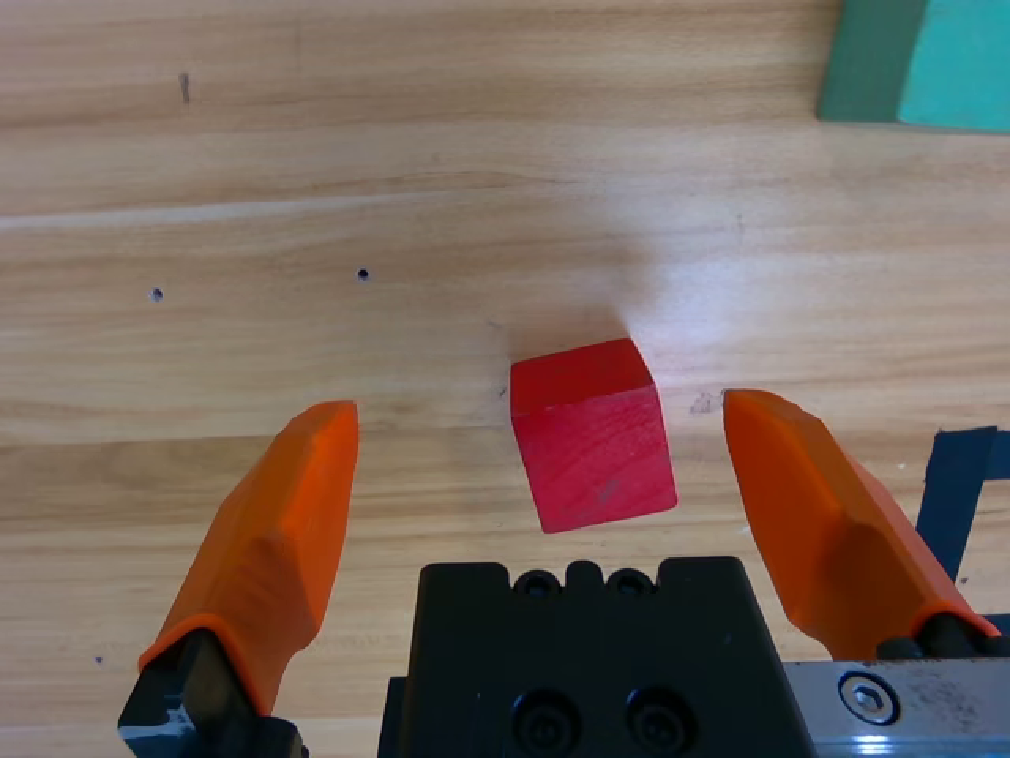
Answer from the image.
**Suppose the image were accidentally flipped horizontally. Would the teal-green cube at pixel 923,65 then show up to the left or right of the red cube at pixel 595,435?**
left

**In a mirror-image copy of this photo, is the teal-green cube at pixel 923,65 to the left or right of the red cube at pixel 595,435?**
left

